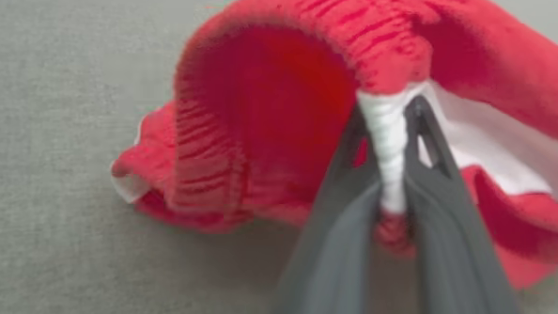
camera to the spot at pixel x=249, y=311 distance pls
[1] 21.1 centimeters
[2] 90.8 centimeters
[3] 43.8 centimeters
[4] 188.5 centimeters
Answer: [1] 21.1 centimeters
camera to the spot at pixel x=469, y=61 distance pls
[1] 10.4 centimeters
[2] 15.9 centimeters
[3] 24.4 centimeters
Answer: [1] 10.4 centimeters
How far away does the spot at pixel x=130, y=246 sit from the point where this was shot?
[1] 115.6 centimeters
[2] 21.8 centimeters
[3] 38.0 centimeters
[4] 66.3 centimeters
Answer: [2] 21.8 centimeters
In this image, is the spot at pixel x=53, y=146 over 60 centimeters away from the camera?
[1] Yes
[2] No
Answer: [2] No
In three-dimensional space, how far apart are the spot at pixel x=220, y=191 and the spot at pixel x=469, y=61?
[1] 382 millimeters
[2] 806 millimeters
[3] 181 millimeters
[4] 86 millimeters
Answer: [4] 86 millimeters
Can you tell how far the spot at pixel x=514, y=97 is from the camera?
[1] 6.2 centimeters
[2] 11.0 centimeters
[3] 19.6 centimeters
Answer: [2] 11.0 centimeters
